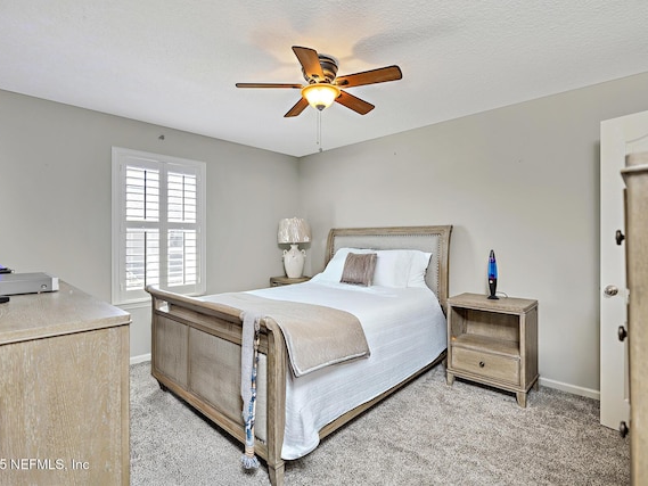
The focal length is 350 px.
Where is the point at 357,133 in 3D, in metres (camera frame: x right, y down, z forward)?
(0.38, -1.25, 4.01)

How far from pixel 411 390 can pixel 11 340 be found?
2.66 m

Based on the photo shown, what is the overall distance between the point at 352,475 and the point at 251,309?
1.19 meters

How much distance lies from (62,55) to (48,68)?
30 centimetres

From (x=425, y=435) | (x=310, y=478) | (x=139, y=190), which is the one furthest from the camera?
(x=139, y=190)

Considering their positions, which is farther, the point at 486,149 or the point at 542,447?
the point at 486,149

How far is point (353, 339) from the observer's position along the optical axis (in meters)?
2.18

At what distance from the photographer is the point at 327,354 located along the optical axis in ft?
6.41

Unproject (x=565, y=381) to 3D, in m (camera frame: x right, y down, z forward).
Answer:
(2.01, 1.16, 2.88)

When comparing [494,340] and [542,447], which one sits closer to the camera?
[542,447]

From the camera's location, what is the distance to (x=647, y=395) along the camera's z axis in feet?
2.12

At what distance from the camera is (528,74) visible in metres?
2.56

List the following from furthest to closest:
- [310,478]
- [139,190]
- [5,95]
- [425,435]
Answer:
[139,190], [5,95], [425,435], [310,478]

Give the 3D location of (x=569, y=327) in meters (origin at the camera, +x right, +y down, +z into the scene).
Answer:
(2.03, 0.70, 2.86)

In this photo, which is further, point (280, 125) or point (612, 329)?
point (280, 125)

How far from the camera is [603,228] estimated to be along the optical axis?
2433 millimetres

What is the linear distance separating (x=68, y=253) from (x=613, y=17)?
433 cm

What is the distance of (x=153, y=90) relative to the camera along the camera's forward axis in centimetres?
287

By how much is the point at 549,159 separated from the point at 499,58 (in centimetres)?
111

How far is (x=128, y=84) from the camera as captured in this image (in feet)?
9.08

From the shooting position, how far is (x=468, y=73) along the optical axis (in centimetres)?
255

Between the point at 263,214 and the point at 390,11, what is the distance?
321cm

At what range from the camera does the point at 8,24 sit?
1993 mm
